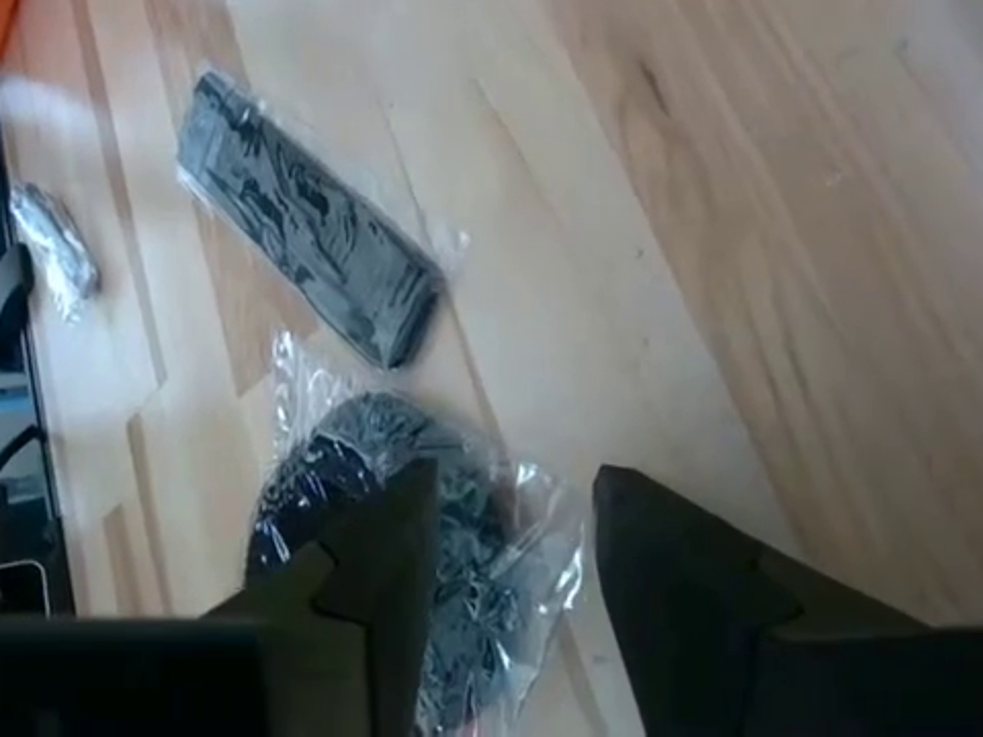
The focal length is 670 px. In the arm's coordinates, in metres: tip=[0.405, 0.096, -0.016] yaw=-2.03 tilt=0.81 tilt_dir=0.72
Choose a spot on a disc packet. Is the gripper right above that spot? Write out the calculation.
Disc packet: pixel (474, 547)
Spot straight below the gripper: (518, 484)
Error right in the picture ≈ 0.000 m
Error up in the picture ≈ -0.008 m
Picture right, in the arm's axes = (cos(yaw), sin(yaw)) = (cos(-2.03), sin(-2.03)) = (-0.443, -0.896)
Picture up, in the arm's axes = (-sin(yaw), cos(yaw)) = (0.896, -0.443)
Move = error right × picture right + error up × picture up = 0.000 × (-0.443, -0.896) + (-0.008) × (0.896, -0.443) = (-0.007, 0.004) m
Target = tip + move = (0.405, 0.096) + (-0.007, 0.004) = (0.398, 0.100) m
Length of the move = √((-0.007)² + 0.004²) = 0.008 m
Lined up (within 0.02 m)? 0.008 < 0.02, so yes
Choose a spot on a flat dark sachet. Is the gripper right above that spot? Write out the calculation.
Flat dark sachet: pixel (308, 220)
Spot straight below the gripper: (518, 484)
Error right in the picture ≈ -0.044 m
Error up in the picture ≈ 0.046 m
Picture right, in the arm's axes = (cos(yaw), sin(yaw)) = (cos(-2.03), sin(-2.03)) = (-0.443, -0.896)
Picture up, in the arm's axes = (-sin(yaw), cos(yaw)) = (0.896, -0.443)
Move = error right × picture right + error up × picture up = -0.044 × (-0.443, -0.896) + 0.046 × (0.896, -0.443) = (0.061, 0.019) m
Target = tip + move = (0.405, 0.096) + (0.061, 0.019) = (0.466, 0.115) m
Length of the move = √(0.061² + 0.019²) = 0.064 m
Lined up (within 0.02 m)? 0.064 ≥ 0.02, so no
